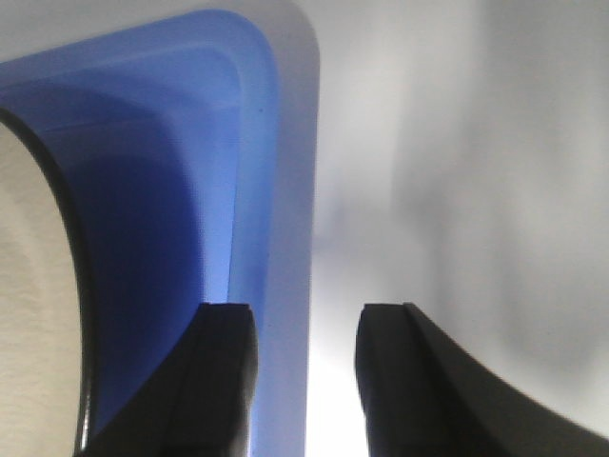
Camera-to-spot at (492, 32) range? A rough figure will do.
164 mm

Depth reading at the spot at (188, 120)? A rough figure will do.
230 mm

What is the depth value of the spot at (378, 367)? A rough figure will do.
88 mm

How far is it from the spot at (188, 120) over to the spot at (378, 367)? A rough figure will do.
174 mm

Roughly how far is the spot at (321, 280) from the spot at (457, 113) in the actual scene? A rough figure will do.
77 mm

